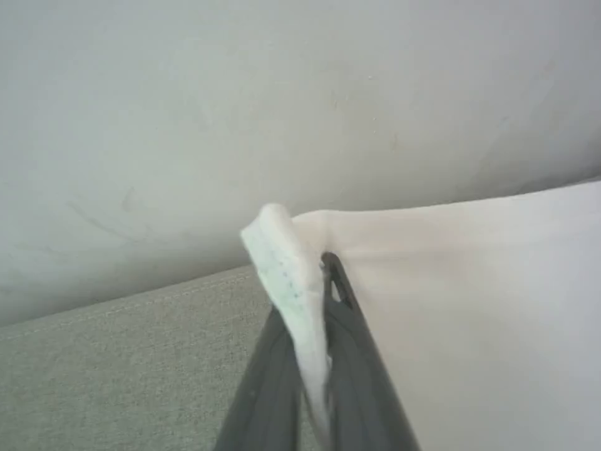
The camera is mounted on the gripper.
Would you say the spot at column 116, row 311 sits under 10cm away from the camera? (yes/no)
No

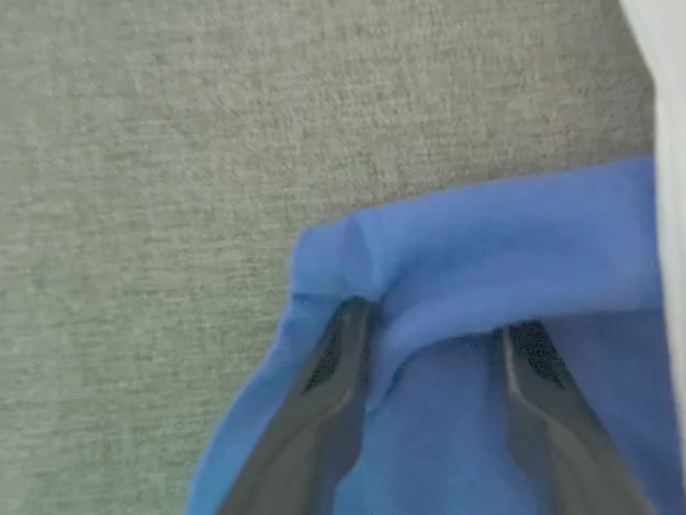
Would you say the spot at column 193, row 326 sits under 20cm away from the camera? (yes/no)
Yes

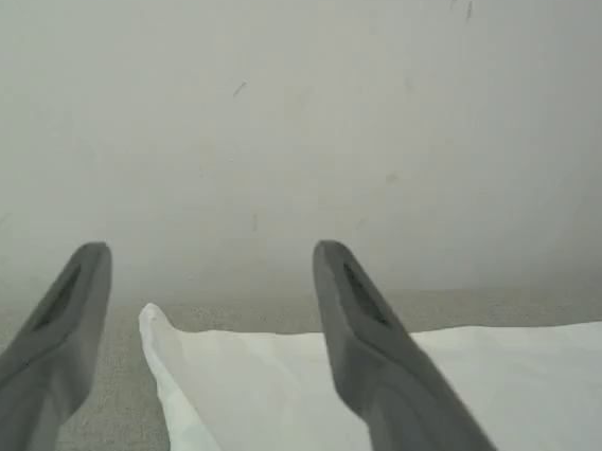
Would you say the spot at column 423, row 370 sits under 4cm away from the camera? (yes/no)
No

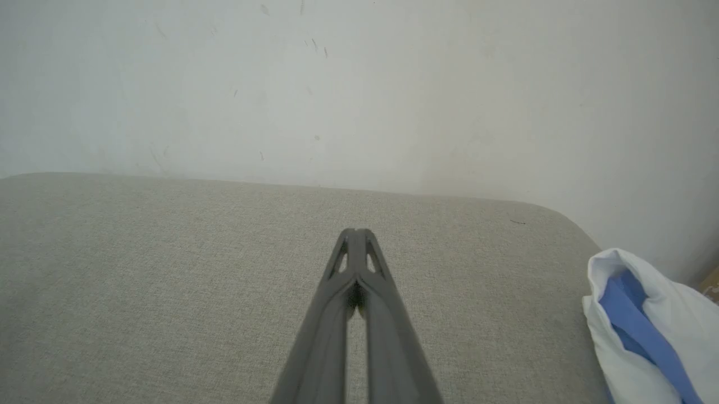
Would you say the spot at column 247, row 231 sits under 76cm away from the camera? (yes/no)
Yes

